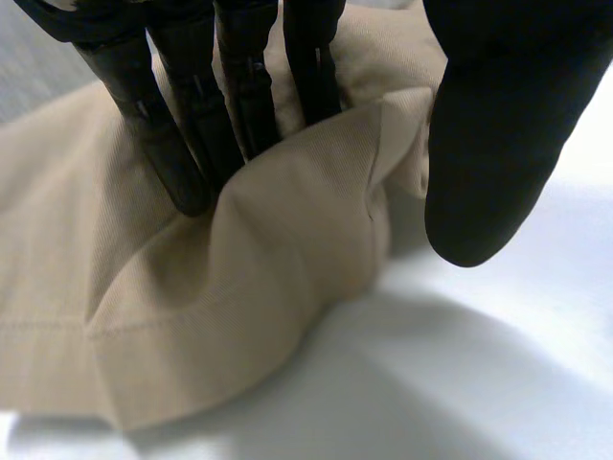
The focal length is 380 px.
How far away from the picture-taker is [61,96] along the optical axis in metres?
0.558

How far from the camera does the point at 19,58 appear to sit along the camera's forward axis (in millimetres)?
524

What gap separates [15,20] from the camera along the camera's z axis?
51.5 cm

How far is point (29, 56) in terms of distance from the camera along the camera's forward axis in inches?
20.84

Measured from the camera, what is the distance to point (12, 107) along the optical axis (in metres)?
0.531

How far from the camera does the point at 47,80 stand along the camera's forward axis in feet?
1.790

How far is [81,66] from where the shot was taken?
1.858ft

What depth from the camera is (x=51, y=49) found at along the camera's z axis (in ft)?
1.776

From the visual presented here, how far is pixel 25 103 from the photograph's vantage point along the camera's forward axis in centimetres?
53.7
